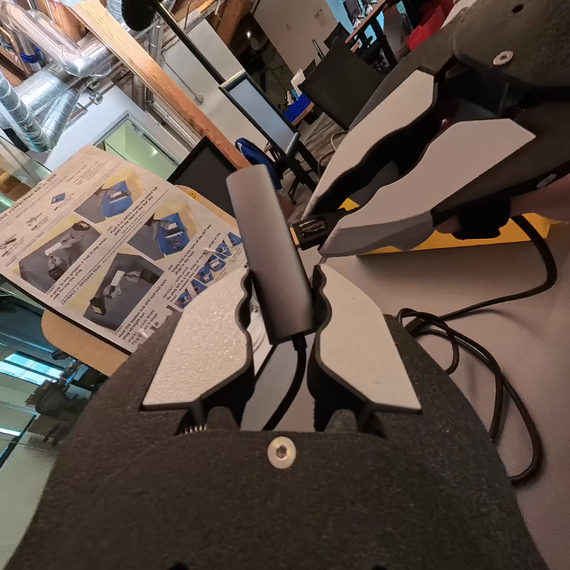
Prompt: the depth at the plug at <310, 229>?
Options: 8.2 centimetres | 22.0 centimetres | 13.4 centimetres
Response: 13.4 centimetres

Prompt: the depth at the instruction poster at <101, 246>?
Options: 9.4 centimetres | 40.4 centimetres | 19.5 centimetres
Response: 40.4 centimetres

Prompt: the depth at the spot at <113, 82>?
Options: 327.8 centimetres | 480.7 centimetres
Response: 327.8 centimetres

Prompt: the depth at the dark grey USB hub at <265, 234>?
Options: 24.4 centimetres | 13.3 centimetres | 3.9 centimetres | 7.2 centimetres
Response: 13.3 centimetres

Prompt: the depth at the grey table at <416, 283>?
Options: 19.0 centimetres | 34.2 centimetres | 10.5 centimetres | 5.8 centimetres
Response: 34.2 centimetres

Prompt: the depth at the spot at <177, 169>?
Options: 46.7 centimetres | 87.4 centimetres
Response: 87.4 centimetres

